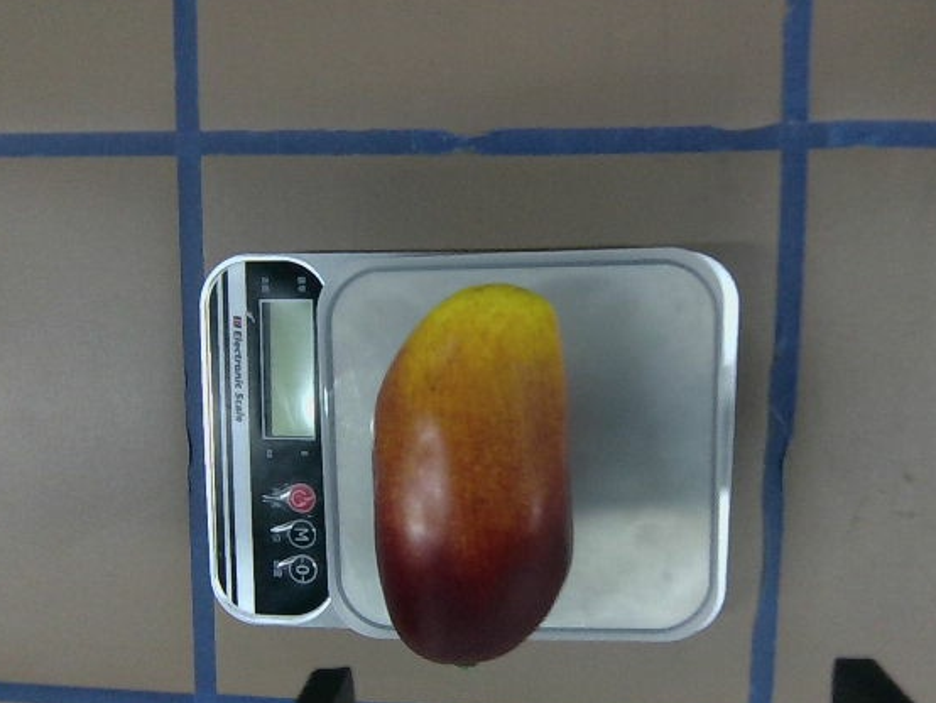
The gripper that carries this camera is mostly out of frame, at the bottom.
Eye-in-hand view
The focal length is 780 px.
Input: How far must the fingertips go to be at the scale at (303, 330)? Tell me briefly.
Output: Around 198 millimeters to the scale at (303, 330).
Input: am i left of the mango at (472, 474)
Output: No
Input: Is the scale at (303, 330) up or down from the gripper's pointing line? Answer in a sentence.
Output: Move the gripper up.
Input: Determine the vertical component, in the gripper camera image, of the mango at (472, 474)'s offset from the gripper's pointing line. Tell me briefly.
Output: 28 millimeters up in the tool frame.
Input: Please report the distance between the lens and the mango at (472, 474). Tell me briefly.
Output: Roughly 227 millimeters.
